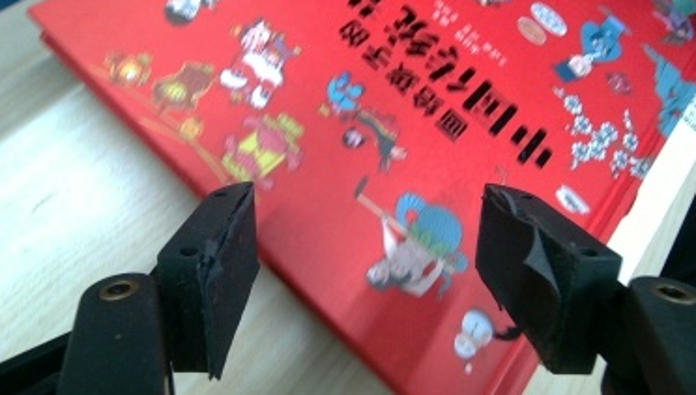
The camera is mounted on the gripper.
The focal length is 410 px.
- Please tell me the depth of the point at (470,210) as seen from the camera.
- roughly 12.7 cm
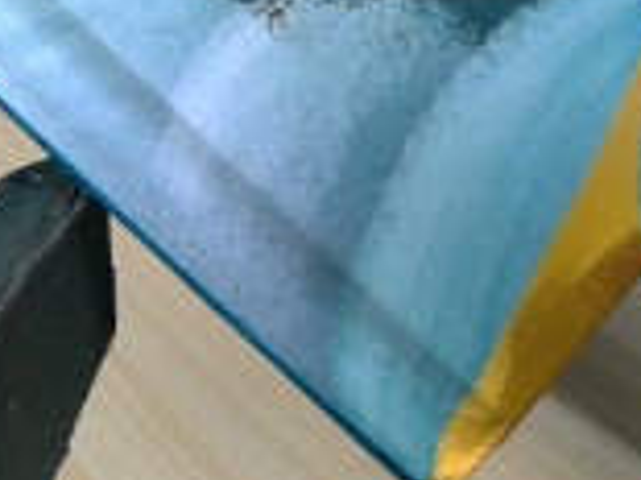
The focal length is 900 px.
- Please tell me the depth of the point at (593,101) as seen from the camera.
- roughly 8.3 cm
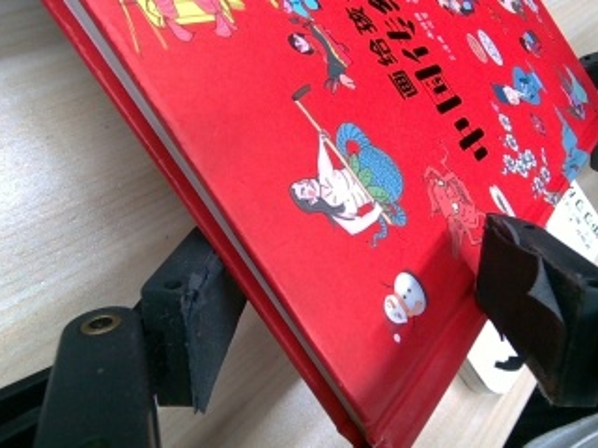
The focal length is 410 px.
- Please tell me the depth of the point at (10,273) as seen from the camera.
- roughly 11.0 cm
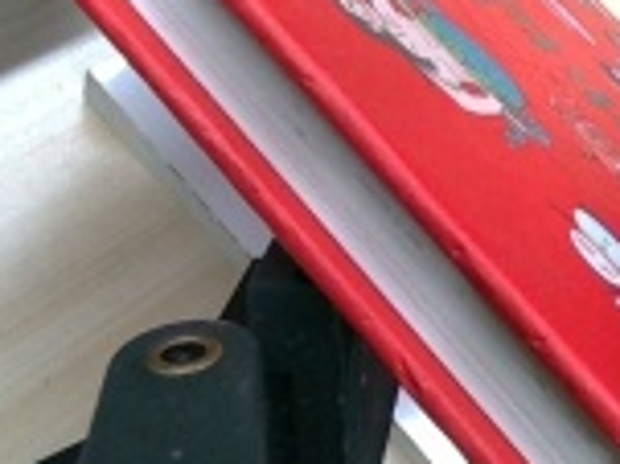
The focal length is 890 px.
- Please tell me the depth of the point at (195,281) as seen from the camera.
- roughly 24.6 cm
